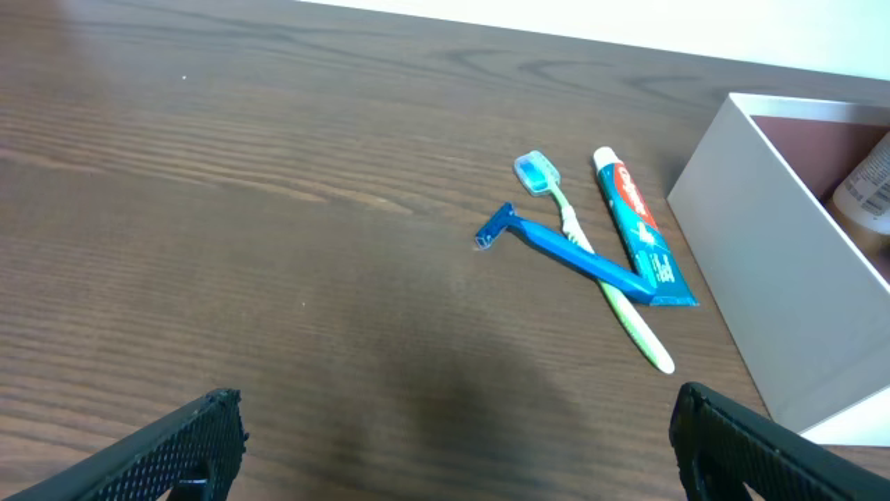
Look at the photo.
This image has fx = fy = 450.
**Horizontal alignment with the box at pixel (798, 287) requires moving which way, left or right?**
Right.

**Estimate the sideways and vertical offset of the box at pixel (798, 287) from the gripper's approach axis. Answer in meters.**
Right 0.173 m; down 0.041 m.

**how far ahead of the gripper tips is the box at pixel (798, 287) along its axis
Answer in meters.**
0.120 m.

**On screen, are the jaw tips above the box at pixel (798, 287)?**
No.

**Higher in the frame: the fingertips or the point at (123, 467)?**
The fingertips.

